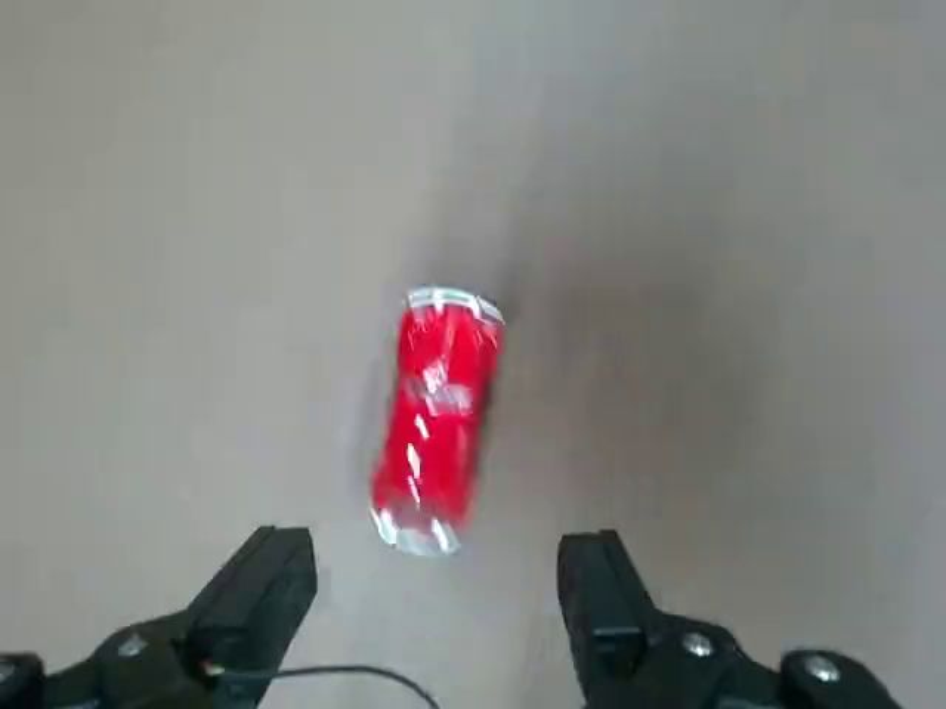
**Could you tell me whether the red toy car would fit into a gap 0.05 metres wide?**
Yes.

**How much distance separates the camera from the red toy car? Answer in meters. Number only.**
0.230

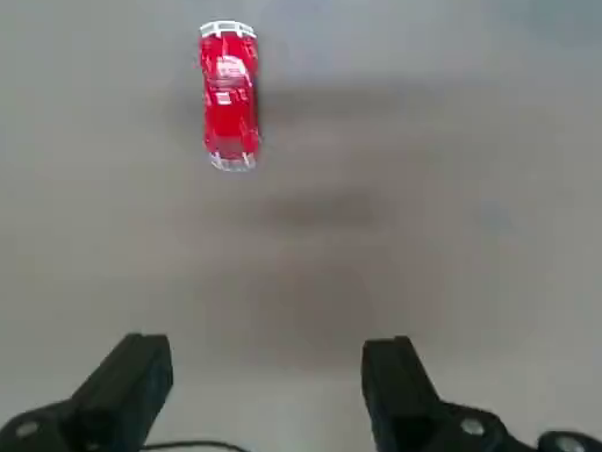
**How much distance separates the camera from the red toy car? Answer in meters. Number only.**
0.353

